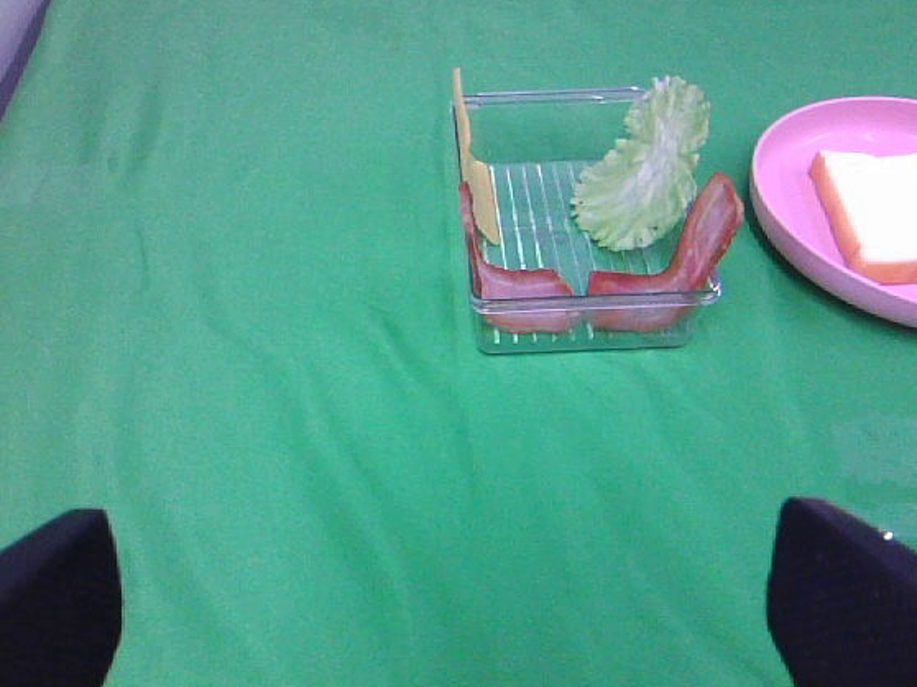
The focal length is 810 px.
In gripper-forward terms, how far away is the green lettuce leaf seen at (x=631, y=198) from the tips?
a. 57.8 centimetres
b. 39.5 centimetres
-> b.
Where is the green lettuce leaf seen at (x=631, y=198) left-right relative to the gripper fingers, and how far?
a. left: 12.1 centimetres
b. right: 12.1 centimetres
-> b.
